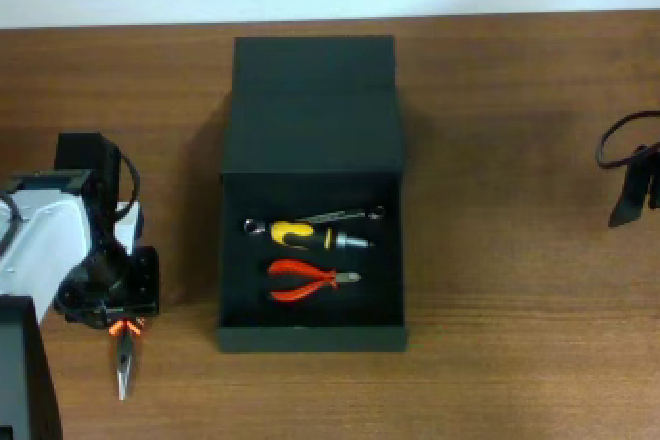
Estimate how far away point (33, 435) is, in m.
0.51
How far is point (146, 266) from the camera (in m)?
0.88
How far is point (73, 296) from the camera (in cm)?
86.4
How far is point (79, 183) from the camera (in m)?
0.69
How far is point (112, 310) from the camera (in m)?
0.86
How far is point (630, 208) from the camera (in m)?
0.78
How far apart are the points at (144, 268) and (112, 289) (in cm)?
5.1
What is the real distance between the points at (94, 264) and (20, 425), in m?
0.29
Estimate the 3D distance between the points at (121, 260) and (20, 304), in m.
0.31
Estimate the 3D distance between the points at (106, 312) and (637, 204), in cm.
51.1
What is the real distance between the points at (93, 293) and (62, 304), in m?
0.05
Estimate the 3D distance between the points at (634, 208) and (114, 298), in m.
0.49
